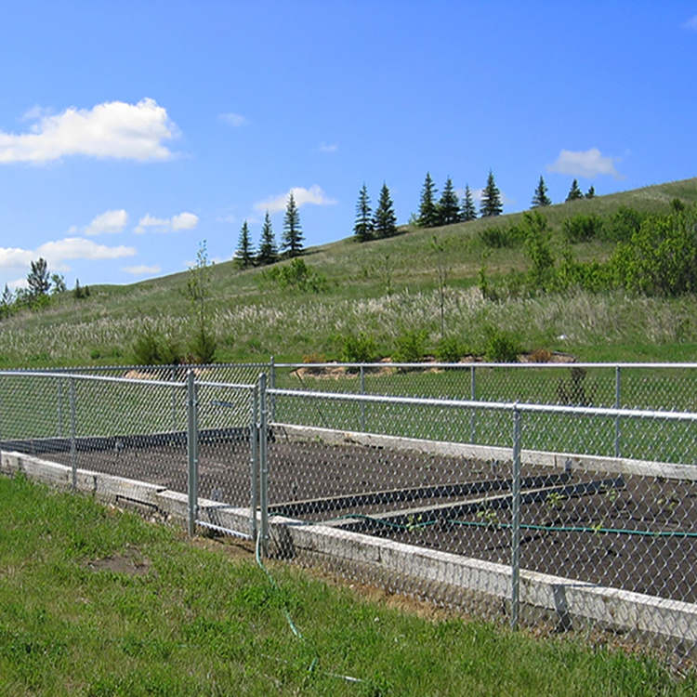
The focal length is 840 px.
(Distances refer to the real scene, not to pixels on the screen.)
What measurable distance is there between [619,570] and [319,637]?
2321 mm

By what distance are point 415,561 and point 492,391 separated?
11.3 metres

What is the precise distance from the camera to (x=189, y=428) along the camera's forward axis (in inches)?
301

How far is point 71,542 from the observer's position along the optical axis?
7012 millimetres

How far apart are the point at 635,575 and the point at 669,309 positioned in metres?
26.6

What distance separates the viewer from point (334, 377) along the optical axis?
23047 mm

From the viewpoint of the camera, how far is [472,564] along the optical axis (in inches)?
213

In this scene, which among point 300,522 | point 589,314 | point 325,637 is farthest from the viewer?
point 589,314

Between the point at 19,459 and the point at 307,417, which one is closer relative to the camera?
the point at 19,459

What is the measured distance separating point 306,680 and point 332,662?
0.27 metres

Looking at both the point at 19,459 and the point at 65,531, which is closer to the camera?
the point at 65,531

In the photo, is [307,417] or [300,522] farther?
[307,417]

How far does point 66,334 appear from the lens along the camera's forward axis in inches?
1586

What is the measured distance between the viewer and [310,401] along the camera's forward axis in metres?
15.4

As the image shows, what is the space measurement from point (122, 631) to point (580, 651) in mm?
2618

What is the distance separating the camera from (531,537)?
6.93 meters

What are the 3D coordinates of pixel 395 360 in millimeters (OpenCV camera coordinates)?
(1371, 339, 24641)

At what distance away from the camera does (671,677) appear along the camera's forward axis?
414 cm

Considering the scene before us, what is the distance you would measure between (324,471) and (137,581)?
441cm

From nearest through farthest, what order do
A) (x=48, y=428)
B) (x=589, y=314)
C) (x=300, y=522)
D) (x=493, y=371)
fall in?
(x=300, y=522) < (x=48, y=428) < (x=493, y=371) < (x=589, y=314)

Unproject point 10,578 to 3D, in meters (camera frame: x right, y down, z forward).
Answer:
(-2.41, 1.64, 6.03)

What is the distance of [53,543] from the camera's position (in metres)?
6.98

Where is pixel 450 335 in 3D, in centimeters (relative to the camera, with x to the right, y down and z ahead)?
(379, -50, 3139)
